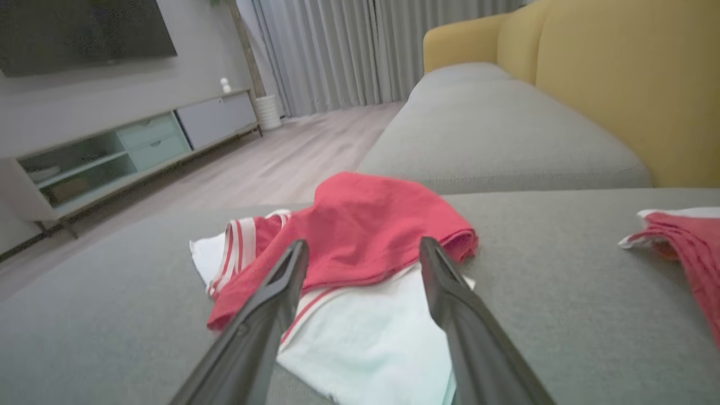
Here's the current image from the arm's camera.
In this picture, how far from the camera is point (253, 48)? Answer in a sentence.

Point (253, 48) appears at a camera distance of 3253 mm.

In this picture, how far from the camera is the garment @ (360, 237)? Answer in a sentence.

The garment @ (360, 237) appears at a camera distance of 246 mm.

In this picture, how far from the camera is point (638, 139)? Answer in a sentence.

Point (638, 139) appears at a camera distance of 513 mm.

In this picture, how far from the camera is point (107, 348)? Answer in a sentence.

Point (107, 348) appears at a camera distance of 242 mm.

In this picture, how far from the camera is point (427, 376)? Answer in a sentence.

Point (427, 376) appears at a camera distance of 167 mm.

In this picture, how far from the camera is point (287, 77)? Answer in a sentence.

Point (287, 77) appears at a camera distance of 3632 mm.

